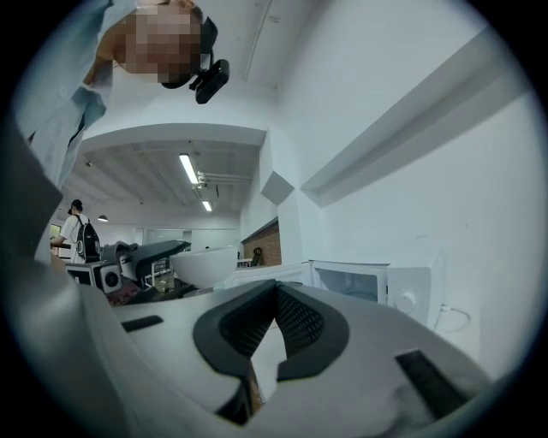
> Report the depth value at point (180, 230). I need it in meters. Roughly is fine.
Point (180, 230) sits about 4.43 meters away.
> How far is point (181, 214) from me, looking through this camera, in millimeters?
4543 millimeters, roughly.
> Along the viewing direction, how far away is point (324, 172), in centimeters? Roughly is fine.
Depth: 67 centimeters.
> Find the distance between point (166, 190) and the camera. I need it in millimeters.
It's about 3548 millimeters away.
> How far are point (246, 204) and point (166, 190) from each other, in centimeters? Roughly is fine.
About 286 centimeters, straight-line.
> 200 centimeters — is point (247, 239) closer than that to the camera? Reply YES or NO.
NO
